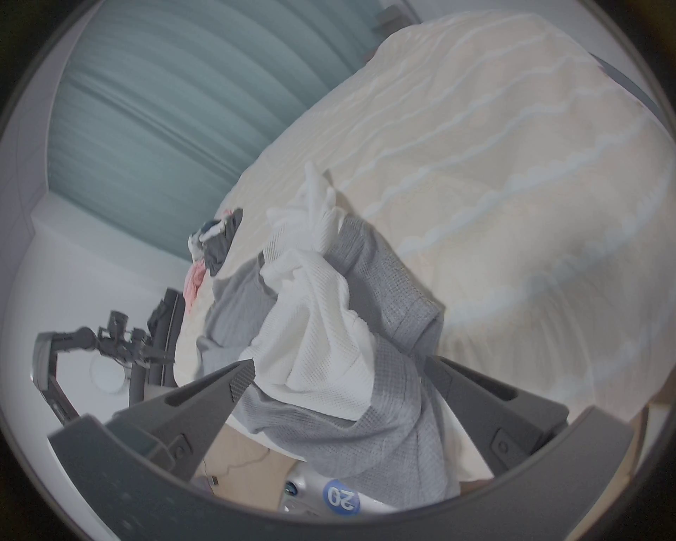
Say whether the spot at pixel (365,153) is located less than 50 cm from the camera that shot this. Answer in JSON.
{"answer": true}

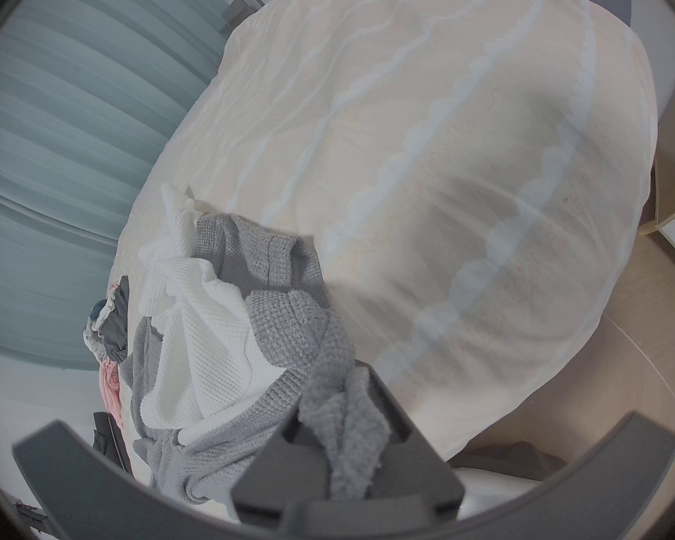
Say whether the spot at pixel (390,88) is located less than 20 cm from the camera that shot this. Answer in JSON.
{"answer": true}

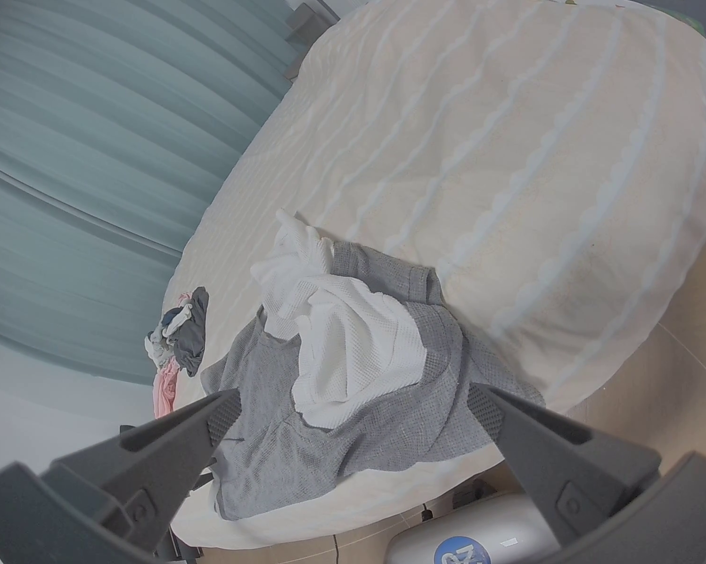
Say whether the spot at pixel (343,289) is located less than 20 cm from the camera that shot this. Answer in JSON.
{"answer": false}

